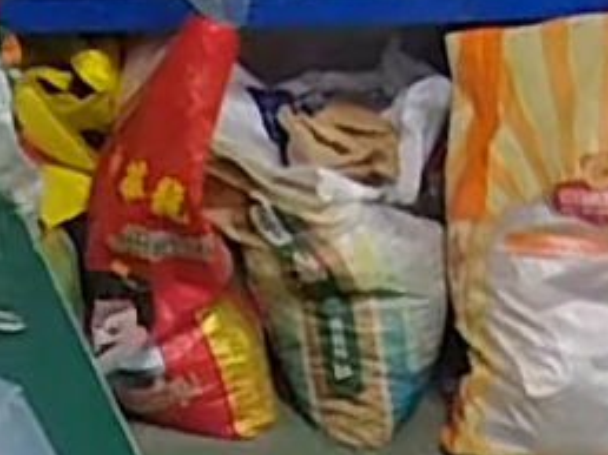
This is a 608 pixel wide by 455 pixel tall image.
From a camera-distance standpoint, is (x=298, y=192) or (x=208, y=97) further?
(x=298, y=192)

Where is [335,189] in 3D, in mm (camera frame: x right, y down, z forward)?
(45, -54, 1899)

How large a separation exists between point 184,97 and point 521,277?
0.528 metres

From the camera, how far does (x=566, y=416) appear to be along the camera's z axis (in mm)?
1847

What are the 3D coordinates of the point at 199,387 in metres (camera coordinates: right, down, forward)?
(-0.151, 0.230, 1.907)

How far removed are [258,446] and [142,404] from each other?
189mm

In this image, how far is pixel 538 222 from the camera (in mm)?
1897

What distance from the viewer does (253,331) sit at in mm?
1927

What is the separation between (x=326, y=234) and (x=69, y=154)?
40.0 centimetres

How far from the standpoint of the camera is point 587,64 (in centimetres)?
186.3

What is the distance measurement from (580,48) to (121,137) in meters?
0.650

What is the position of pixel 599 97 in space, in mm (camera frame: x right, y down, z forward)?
(407, -180, 1863)

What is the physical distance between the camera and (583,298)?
1.864 metres

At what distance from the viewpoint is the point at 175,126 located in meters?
1.780

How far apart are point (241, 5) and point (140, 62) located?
0.784 feet

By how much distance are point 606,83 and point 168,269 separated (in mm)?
655

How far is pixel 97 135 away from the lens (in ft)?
6.417

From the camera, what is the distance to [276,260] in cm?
194.3

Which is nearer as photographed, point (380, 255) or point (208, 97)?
point (208, 97)

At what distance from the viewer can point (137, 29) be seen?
78.06 inches

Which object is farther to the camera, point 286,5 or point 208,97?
point 286,5
